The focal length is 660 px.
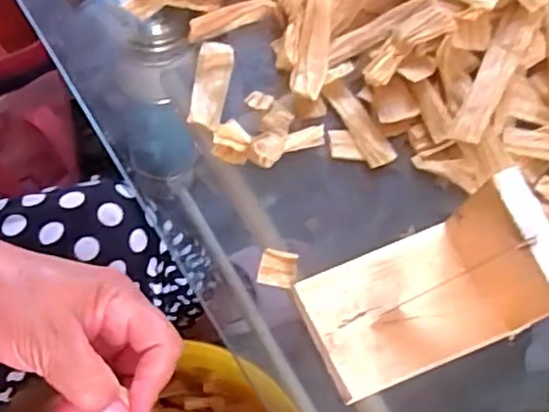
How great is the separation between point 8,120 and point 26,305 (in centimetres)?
43.7

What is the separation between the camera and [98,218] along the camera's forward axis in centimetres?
41.0

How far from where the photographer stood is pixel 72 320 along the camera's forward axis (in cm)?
28.9

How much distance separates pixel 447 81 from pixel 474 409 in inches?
18.02

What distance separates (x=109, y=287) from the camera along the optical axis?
0.309 m

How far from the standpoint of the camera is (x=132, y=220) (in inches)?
16.73

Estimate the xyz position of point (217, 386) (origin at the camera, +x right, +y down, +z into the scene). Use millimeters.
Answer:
(-63, 196, 698)

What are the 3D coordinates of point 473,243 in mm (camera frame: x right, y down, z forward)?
(114, 23, 405)

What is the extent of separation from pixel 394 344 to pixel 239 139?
0.162 m

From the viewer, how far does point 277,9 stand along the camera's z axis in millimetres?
481

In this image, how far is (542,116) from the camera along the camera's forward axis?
485 mm

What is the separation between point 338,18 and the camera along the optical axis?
478 mm

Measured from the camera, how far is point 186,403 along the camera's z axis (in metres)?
0.684

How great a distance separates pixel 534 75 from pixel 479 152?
0.238ft

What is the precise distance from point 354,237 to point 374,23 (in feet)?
0.506

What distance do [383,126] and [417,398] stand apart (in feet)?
1.501

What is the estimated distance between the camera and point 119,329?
307mm

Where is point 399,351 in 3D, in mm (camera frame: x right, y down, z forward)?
(72, 86, 397)
